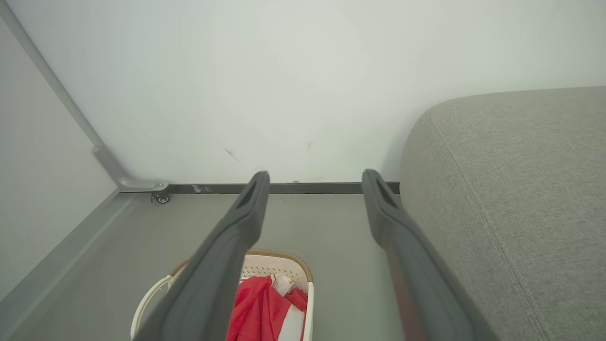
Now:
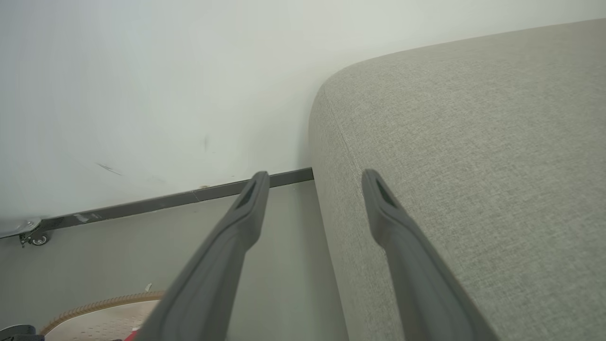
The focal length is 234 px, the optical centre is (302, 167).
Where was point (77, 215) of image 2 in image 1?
[194, 185]
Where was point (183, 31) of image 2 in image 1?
[321, 59]
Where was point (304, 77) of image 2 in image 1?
[407, 103]
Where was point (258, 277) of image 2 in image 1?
[336, 265]
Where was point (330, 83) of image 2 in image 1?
[438, 112]
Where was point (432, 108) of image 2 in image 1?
[535, 144]
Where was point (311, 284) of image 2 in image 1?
[383, 282]
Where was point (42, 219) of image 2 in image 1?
[169, 183]
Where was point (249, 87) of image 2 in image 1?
[358, 106]
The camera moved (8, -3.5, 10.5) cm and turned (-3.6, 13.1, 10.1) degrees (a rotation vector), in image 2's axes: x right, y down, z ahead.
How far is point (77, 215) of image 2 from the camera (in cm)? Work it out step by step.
Same point in image 1: (194, 185)
Lens distortion: too large to triangulate
Depth ~ 65.8 cm
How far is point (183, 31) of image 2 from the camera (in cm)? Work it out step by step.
Same point in image 1: (321, 59)
Lens distortion: small
Without the rotation = (321, 59) rotated by (3.6, -13.1, -10.1) degrees = (246, 42)
Disparity in x = 246 - 183 = 63 px
Pixels from centre = 246 - 302 = -56 px
Depth = (focal length * move right - pixels from centre * move ahead) / disparity = (234 * 8 - (-56) * 10.5) / 63 = (1872 - (-588)) / 63 = 2460 / 63 = 39.0 cm
